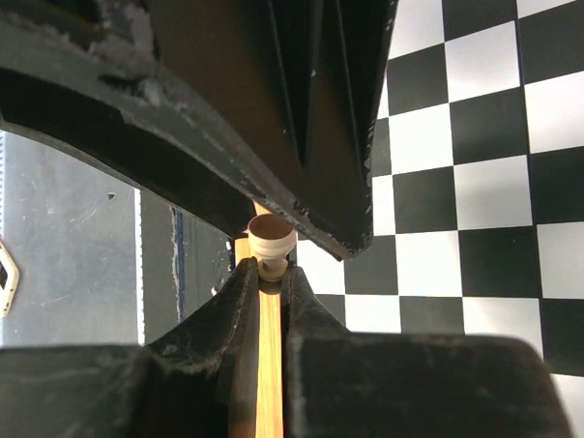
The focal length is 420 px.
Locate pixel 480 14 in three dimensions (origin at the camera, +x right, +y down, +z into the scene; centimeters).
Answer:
(10.2, -11.0, 22.4)

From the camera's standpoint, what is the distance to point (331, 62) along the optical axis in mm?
97

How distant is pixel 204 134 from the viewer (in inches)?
2.76

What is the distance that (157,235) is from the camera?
0.403m

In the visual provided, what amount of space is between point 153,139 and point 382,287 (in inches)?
6.64

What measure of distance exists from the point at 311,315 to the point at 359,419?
0.064 meters

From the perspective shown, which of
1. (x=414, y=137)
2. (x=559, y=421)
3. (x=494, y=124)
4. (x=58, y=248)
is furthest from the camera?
(x=58, y=248)

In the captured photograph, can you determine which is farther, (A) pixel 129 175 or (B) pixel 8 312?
(B) pixel 8 312

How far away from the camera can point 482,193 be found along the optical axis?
21.8 centimetres

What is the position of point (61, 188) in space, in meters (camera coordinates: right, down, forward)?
(-0.291, -0.039, 0.519)

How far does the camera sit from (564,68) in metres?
0.200

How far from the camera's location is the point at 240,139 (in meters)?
0.075

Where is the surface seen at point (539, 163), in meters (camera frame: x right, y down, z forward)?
(0.121, -0.027, 0.204)

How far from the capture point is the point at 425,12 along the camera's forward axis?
0.242 metres

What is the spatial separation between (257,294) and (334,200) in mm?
32

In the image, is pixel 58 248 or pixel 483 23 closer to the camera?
pixel 483 23

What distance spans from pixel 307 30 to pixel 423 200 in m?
0.174

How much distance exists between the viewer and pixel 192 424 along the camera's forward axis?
47 millimetres

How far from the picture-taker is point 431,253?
231mm

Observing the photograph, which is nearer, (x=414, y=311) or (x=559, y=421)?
(x=559, y=421)

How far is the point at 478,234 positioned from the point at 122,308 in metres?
0.358

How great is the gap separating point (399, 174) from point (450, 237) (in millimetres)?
47

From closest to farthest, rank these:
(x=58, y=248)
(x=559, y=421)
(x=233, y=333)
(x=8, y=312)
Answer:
1. (x=559, y=421)
2. (x=233, y=333)
3. (x=58, y=248)
4. (x=8, y=312)
